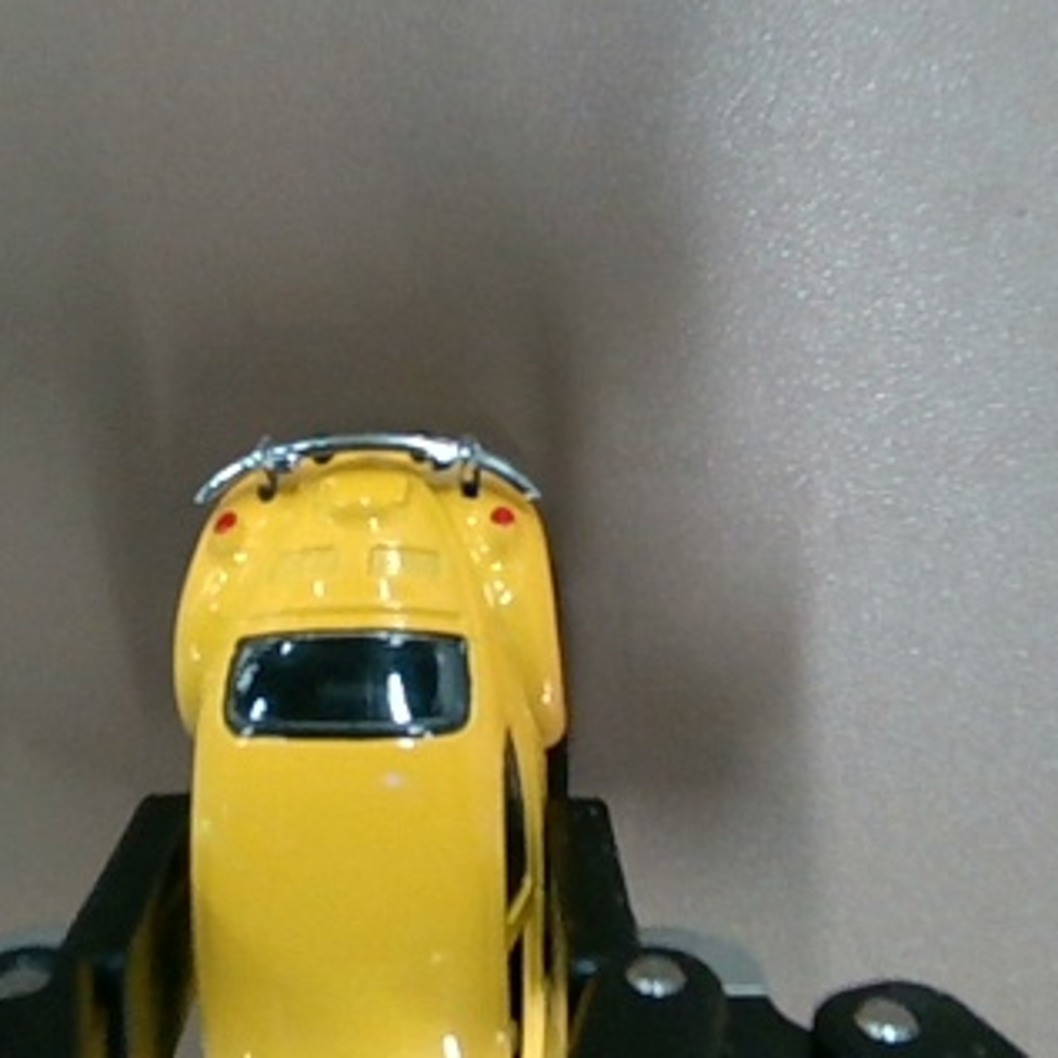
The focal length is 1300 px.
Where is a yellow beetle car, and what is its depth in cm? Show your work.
Location: (368, 695)
Endpoints: (195, 799), (545, 799)
Span in pixels = 545 − 195 = 350 px
Actual span ≈ 3.7 cm
Distance = focal length × actual span / span in pixels = 1300 × 3.7 / 350 = 13.7 cm
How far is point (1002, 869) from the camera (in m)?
0.156
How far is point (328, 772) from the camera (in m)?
0.131
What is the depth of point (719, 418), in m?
0.151
